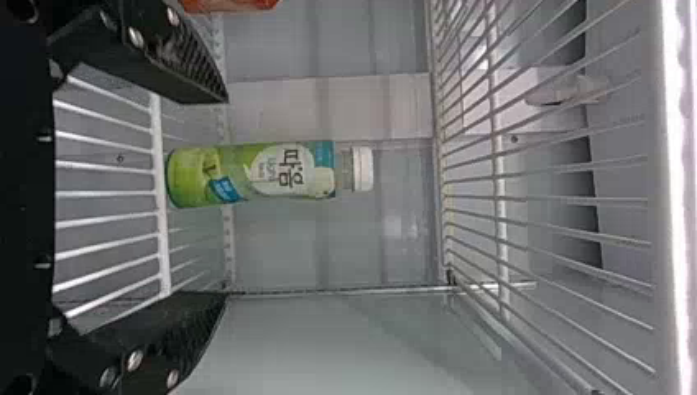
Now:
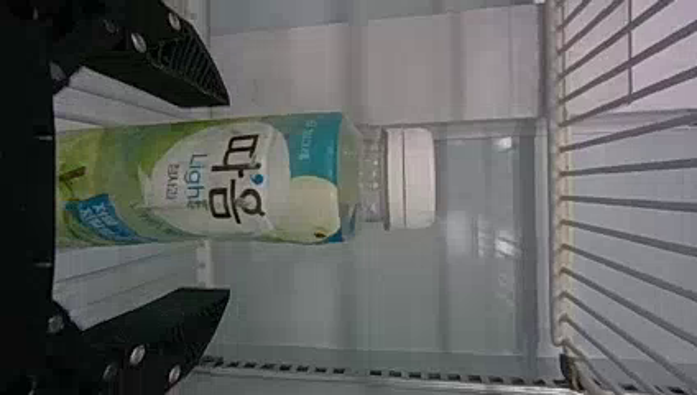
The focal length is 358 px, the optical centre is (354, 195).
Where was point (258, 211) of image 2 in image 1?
[301, 182]
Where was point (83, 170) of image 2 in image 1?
[214, 166]
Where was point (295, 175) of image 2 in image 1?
[316, 166]
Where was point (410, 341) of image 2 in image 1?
[362, 275]
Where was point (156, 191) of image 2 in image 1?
[254, 174]
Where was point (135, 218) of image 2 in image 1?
[242, 187]
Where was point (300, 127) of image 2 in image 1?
[315, 146]
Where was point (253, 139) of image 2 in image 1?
[296, 151]
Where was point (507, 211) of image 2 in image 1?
[418, 192]
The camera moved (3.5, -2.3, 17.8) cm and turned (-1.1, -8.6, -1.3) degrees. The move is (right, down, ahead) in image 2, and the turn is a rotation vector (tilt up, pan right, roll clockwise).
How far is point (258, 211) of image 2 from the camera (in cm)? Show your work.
Same point in image 1: (301, 182)
Lens distortion: small
With the camera's turn undone = (301, 182) rotated by (1.1, 8.6, 1.3) degrees = (355, 175)
Disparity in x = 355 - 258 = 97 px
Pixels from centre = 355 - 354 = 1 px
Depth = (focal length * move right - pixels from centre * move ahead) / disparity = (358 * 3.5 - 1 * 17.8) / 97 = (1253 - 17.8) / 97 = 1235.2 / 97 = 12.7 cm
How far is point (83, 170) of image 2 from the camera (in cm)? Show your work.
Same point in image 1: (214, 166)
Lens distortion: small
With the camera's turn undone = (214, 166) rotated by (1.1, 8.6, 1.3) degrees = (273, 158)
Disparity in x = 273 - 83 = 190 px
Pixels from centre = 273 - 354 = -81 px
Depth = (focal length * move right - pixels from centre * move ahead) / disparity = (358 * 3.5 - (-81) * 17.8) / 190 = (1253 - (-1441.8)) / 190 = 2694.8 / 190 = 14.2 cm
